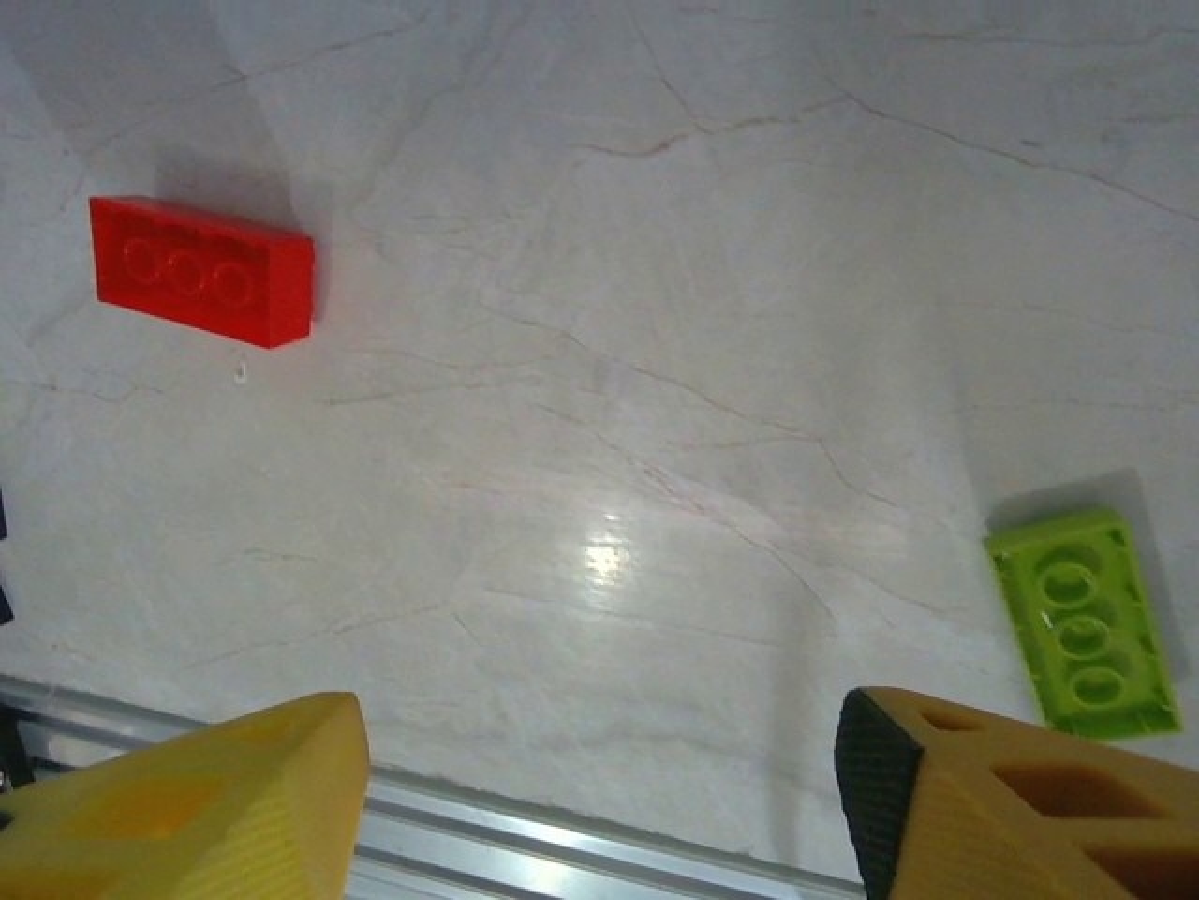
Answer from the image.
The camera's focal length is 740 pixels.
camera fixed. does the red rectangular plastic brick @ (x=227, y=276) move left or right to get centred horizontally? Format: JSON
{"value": "right"}
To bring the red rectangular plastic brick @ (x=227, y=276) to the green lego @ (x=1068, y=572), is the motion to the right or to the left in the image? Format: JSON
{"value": "right"}
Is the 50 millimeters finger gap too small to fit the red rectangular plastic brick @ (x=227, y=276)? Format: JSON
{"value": false}
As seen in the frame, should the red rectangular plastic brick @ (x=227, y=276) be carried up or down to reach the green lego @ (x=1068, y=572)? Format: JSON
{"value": "down"}
